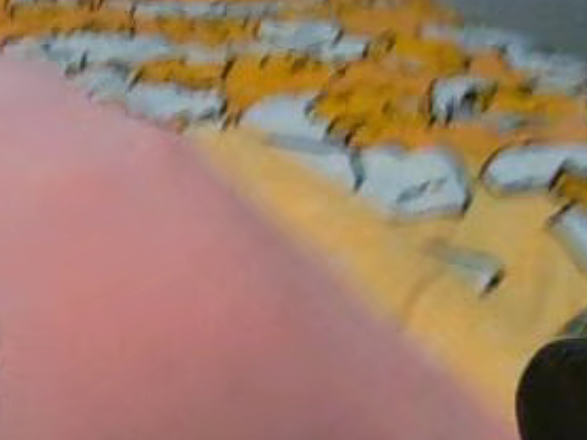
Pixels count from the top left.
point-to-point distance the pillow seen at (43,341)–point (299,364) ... 69mm.
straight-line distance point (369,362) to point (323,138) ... 509mm.
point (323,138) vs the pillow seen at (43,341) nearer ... The pillow seen at (43,341).
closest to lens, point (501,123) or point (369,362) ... Point (369,362).
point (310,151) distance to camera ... 719mm.
